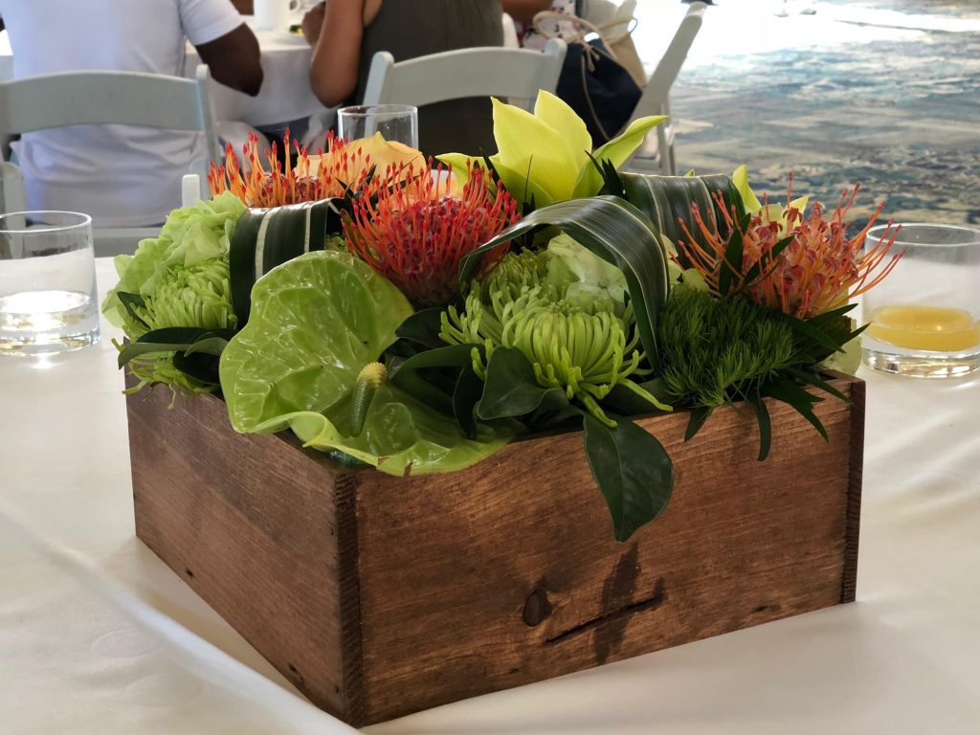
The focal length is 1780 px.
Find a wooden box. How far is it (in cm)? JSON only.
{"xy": [492, 547], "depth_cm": 87.9}
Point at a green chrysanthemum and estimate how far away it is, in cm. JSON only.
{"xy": [555, 323], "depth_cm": 83.2}
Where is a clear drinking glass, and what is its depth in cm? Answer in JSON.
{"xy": [379, 122], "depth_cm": 162.7}
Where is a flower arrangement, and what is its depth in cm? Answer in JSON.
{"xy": [492, 298], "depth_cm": 85.0}
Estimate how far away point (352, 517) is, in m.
0.834
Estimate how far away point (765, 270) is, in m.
0.879
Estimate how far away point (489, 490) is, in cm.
86.6
